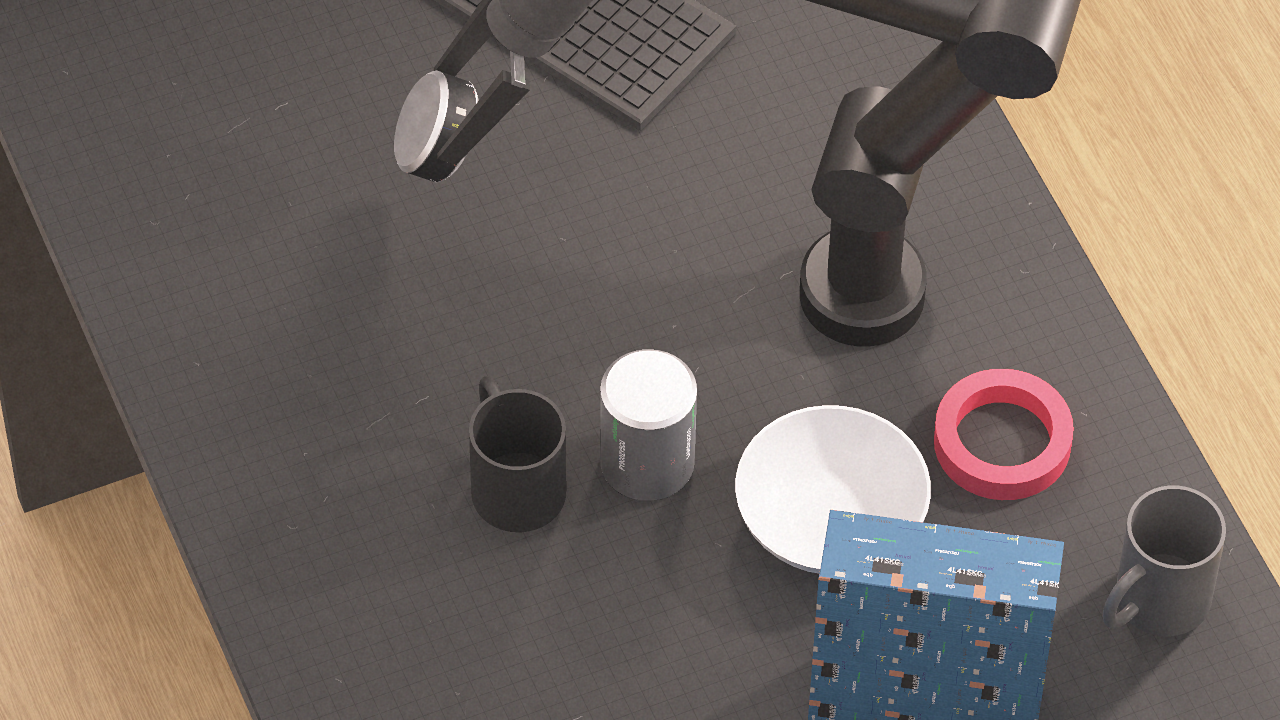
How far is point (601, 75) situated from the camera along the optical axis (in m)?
3.99

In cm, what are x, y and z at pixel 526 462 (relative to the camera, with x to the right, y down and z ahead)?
(-8.9, 8.0, 379.3)

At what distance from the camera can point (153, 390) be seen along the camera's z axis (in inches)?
150.88

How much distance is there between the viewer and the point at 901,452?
3.77m

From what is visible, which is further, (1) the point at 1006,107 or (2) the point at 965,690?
(1) the point at 1006,107

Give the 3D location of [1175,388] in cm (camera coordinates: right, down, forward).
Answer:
(53.2, 2.8, 480.4)

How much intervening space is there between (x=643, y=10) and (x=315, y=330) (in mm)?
409

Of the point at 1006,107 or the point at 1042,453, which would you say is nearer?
the point at 1042,453

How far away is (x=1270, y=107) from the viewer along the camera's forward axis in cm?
500.1

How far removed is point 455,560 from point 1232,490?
48.31 inches

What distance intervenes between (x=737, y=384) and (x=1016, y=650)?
1.354ft

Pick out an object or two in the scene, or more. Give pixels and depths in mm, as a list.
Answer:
- can (431, 124): 3822 mm
- box (931, 621): 3519 mm

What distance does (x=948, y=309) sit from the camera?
3883mm

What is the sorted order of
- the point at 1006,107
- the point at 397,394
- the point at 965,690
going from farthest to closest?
the point at 1006,107 → the point at 397,394 → the point at 965,690

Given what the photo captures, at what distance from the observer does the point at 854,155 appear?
12.107ft

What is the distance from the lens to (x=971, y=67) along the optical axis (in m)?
3.54

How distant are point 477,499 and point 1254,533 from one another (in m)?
1.20

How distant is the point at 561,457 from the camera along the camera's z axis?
12.181 feet
